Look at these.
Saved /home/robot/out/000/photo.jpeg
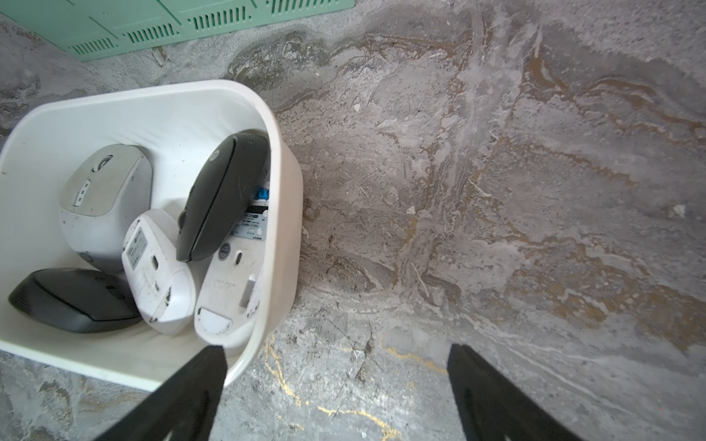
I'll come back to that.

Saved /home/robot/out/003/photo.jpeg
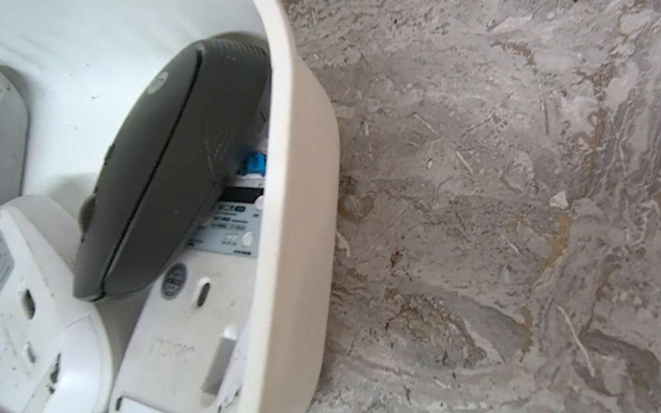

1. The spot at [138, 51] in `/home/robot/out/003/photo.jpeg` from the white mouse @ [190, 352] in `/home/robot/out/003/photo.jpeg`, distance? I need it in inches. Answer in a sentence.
The estimated distance from the white mouse @ [190, 352] in `/home/robot/out/003/photo.jpeg` to the spot at [138, 51] in `/home/robot/out/003/photo.jpeg` is 4.9 in.
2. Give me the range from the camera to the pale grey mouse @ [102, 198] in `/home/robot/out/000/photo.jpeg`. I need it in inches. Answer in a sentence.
Looking through the camera, the pale grey mouse @ [102, 198] in `/home/robot/out/000/photo.jpeg` is about 8.0 in away.
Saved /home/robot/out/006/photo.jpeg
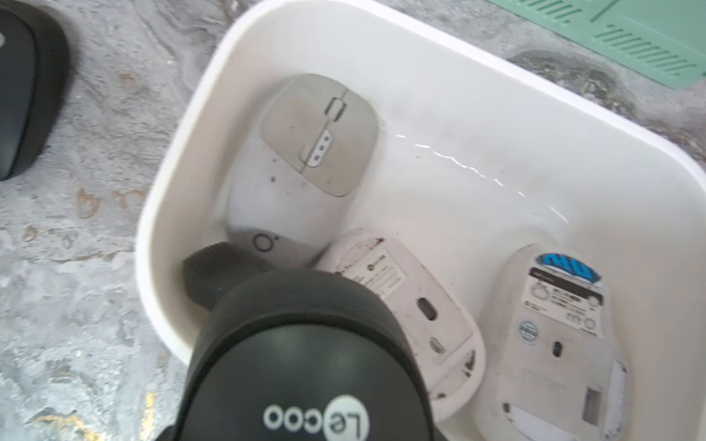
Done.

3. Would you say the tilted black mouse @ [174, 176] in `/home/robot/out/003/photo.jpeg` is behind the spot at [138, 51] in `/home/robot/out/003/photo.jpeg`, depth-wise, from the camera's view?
No.
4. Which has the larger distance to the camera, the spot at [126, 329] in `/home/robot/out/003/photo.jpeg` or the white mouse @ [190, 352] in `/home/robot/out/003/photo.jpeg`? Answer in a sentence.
Given the spot at [126, 329] in `/home/robot/out/003/photo.jpeg` and the white mouse @ [190, 352] in `/home/robot/out/003/photo.jpeg`, the farther one from the lens is the spot at [126, 329] in `/home/robot/out/003/photo.jpeg`.
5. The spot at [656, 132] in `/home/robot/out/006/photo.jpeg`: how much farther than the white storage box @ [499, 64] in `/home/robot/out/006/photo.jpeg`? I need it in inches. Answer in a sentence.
The spot at [656, 132] in `/home/robot/out/006/photo.jpeg` is farther from the camera than the white storage box @ [499, 64] in `/home/robot/out/006/photo.jpeg` by 3.4 in.
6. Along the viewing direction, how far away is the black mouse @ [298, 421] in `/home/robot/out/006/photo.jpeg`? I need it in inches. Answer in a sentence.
Measured from the camera, the black mouse @ [298, 421] in `/home/robot/out/006/photo.jpeg` is 2.5 in away.
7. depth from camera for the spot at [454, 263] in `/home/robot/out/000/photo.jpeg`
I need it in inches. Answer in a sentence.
From the lens, the spot at [454, 263] in `/home/robot/out/000/photo.jpeg` is about 6.4 in away.
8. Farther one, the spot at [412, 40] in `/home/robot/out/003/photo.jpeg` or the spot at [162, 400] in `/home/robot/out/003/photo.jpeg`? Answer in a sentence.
Comparing the spot at [412, 40] in `/home/robot/out/003/photo.jpeg` with the spot at [162, 400] in `/home/robot/out/003/photo.jpeg`, the object at greater depth is the spot at [412, 40] in `/home/robot/out/003/photo.jpeg`.
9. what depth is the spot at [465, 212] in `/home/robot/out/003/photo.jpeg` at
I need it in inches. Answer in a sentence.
The depth of the spot at [465, 212] in `/home/robot/out/003/photo.jpeg` is 7.1 in.
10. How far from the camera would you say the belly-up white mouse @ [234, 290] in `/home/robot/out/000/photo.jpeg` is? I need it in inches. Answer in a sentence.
From where the picture was taken, the belly-up white mouse @ [234, 290] in `/home/robot/out/000/photo.jpeg` is about 6.1 in away.
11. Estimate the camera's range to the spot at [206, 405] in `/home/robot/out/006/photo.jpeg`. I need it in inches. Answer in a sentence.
The spot at [206, 405] in `/home/robot/out/006/photo.jpeg` lies at roughly 2.5 in from the camera.
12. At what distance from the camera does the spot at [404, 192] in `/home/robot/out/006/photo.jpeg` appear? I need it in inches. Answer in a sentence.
Seen from the camera, the spot at [404, 192] in `/home/robot/out/006/photo.jpeg` lies at a depth of 8.9 in.
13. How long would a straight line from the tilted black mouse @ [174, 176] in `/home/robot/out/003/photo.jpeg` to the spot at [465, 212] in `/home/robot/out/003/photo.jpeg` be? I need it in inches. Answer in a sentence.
Between the tilted black mouse @ [174, 176] in `/home/robot/out/003/photo.jpeg` and the spot at [465, 212] in `/home/robot/out/003/photo.jpeg`, the distance is 3.8 in.
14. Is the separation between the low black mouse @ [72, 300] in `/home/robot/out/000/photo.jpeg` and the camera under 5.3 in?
No.
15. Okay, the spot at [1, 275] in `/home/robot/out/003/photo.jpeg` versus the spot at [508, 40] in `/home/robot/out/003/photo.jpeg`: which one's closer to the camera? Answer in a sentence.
Between the spot at [508, 40] in `/home/robot/out/003/photo.jpeg` and the spot at [1, 275] in `/home/robot/out/003/photo.jpeg`, the nearer to the camera turns out to be the spot at [508, 40] in `/home/robot/out/003/photo.jpeg`.
